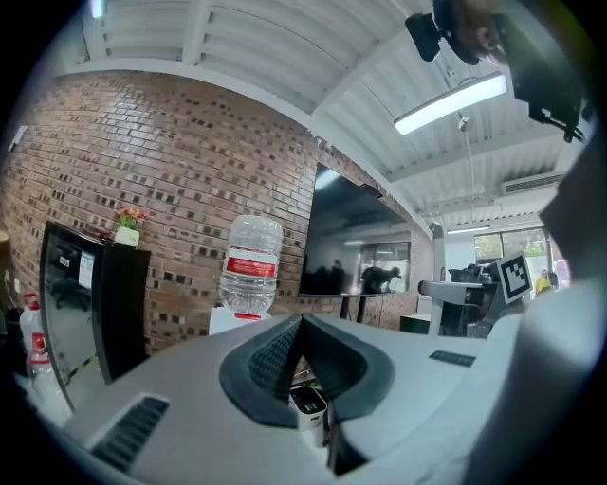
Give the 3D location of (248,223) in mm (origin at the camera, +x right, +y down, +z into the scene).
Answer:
(-239, -68, 587)

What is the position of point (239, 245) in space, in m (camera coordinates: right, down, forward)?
(-0.261, 0.028, 0.550)

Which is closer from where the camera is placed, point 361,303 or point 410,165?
point 361,303

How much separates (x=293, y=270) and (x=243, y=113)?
4.517 ft

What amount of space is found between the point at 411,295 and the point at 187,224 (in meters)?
3.646

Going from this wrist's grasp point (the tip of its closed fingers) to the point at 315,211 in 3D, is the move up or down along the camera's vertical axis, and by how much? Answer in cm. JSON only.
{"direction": "up", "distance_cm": 19.2}

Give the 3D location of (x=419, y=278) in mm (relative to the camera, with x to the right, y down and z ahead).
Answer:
(2836, 985, 2896)

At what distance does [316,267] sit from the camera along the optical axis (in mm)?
686

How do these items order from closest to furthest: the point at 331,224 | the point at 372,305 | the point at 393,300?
the point at 331,224, the point at 372,305, the point at 393,300

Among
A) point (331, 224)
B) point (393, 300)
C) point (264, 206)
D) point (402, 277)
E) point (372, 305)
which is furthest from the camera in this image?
point (393, 300)

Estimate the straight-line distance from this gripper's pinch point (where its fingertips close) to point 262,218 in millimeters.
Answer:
552

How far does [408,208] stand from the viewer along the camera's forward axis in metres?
2.630

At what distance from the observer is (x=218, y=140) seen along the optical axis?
81.8 centimetres

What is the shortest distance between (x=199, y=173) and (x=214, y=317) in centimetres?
84.1

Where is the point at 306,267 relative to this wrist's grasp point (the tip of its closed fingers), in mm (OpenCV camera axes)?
(5, 80, 549)

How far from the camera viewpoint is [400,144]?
5.391ft

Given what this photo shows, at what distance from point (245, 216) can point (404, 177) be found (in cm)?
268.9

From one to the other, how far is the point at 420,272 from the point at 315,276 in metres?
3.717

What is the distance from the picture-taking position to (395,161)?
199.5cm

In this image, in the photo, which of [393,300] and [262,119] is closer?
[262,119]

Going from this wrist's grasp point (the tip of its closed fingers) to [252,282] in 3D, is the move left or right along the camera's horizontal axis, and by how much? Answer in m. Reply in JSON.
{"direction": "left", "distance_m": 0.211}

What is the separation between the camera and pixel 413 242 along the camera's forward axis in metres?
2.740

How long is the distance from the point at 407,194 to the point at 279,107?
10.098 feet

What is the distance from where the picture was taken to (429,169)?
173.0 cm

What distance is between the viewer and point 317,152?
4.331ft

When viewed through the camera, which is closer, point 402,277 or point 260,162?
point 260,162

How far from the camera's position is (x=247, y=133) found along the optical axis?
0.939 m
